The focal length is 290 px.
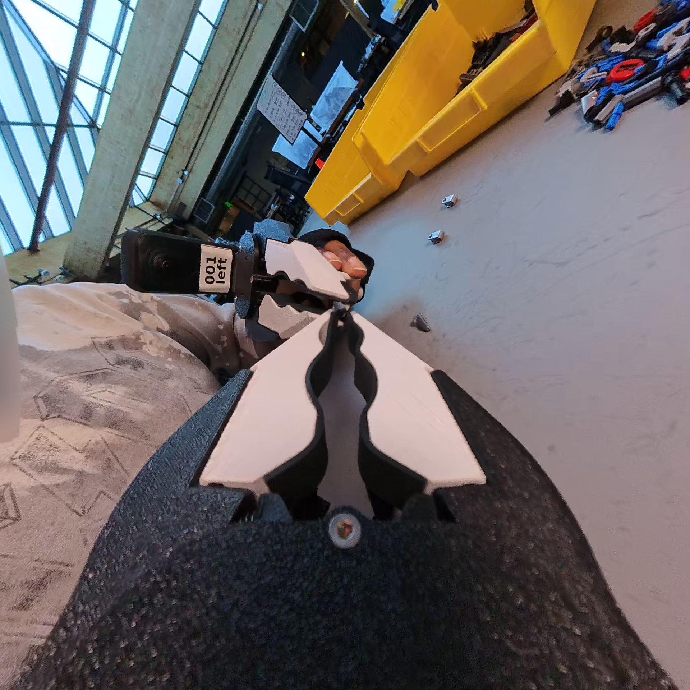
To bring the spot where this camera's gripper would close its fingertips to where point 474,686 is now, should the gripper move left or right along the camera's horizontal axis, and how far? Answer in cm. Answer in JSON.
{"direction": "right", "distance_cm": 1.6}

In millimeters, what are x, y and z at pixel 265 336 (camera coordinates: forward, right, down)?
(218, -60, -6)

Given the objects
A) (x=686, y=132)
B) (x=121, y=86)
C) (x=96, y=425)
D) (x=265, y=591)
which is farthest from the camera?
(x=121, y=86)

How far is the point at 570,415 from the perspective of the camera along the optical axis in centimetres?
12.2

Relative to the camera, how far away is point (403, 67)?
1.330ft

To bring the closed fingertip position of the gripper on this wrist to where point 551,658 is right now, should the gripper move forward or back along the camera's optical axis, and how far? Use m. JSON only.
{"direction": "back", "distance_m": 0.114}

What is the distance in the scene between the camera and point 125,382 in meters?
0.284

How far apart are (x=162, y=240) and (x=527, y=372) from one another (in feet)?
0.825

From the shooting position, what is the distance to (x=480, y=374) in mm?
168

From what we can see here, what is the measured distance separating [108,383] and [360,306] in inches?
10.63

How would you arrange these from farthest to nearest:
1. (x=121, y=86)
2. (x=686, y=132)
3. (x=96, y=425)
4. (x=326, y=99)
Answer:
(x=121, y=86)
(x=326, y=99)
(x=96, y=425)
(x=686, y=132)

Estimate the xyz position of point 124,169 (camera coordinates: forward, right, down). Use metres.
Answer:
(4.383, -3.338, -2.652)

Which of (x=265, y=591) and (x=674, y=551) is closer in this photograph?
(x=265, y=591)

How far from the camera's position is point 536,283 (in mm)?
169

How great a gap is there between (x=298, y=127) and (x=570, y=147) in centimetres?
232.0

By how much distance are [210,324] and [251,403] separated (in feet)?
1.277

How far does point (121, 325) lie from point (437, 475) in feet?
1.276

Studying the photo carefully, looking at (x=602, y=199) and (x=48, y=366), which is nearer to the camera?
(x=602, y=199)

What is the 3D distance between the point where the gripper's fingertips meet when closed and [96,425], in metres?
0.244

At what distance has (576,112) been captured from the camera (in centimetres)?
21.3

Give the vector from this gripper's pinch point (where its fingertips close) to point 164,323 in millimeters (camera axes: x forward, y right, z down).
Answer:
(232, -240, -14)

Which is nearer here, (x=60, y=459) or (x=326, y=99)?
(x=60, y=459)

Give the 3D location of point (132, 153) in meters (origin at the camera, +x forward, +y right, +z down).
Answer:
(4.309, -3.169, -2.854)

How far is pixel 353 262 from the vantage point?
0.202 meters

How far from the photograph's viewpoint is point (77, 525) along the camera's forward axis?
20.2 cm

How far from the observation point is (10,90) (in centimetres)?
405.8

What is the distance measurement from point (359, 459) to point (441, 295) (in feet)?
0.605
